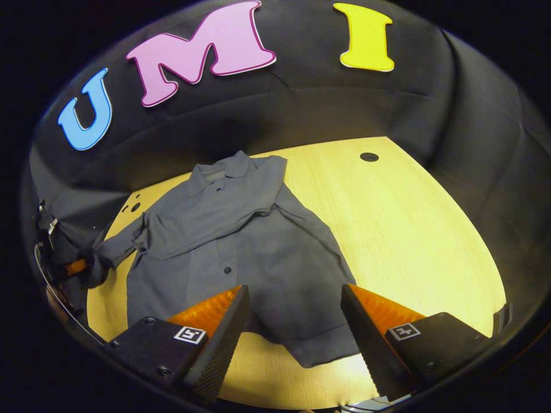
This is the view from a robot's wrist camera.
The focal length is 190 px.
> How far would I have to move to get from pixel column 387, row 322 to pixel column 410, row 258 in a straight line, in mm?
227
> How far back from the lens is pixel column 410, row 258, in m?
0.230
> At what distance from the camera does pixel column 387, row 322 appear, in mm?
69
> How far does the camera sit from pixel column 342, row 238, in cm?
29.7
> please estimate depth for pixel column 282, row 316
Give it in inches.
8.4
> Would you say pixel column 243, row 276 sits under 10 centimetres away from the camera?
no
